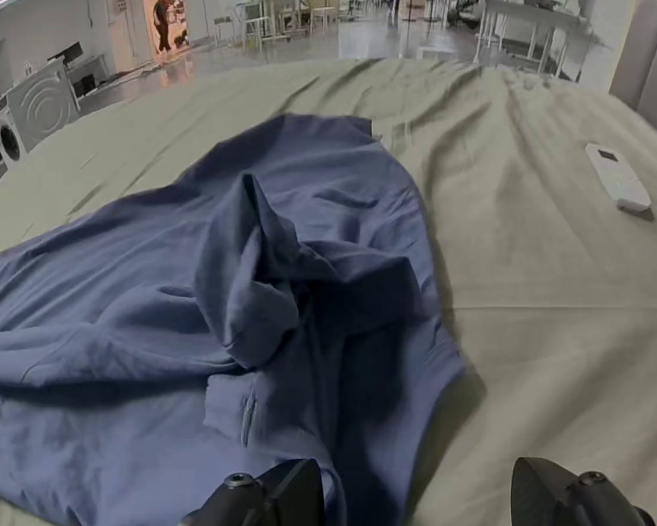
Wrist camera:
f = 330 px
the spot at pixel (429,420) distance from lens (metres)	0.132
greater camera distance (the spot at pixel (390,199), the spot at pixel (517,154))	spot at pixel (517,154)
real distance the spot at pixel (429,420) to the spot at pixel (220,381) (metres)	0.104
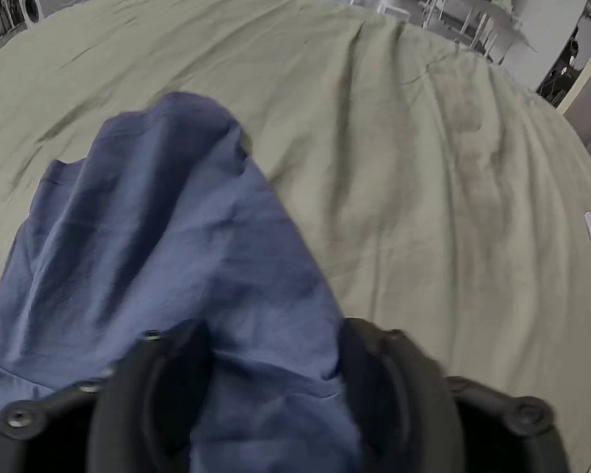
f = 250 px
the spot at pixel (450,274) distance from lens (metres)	0.147
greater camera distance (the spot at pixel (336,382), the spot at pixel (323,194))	spot at pixel (323,194)
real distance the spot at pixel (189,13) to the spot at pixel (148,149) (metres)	0.382
